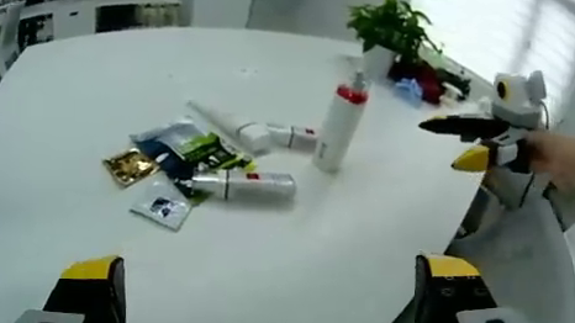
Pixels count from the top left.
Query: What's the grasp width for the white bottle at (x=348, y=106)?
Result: 43mm
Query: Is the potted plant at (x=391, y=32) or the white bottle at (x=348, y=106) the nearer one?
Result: The white bottle
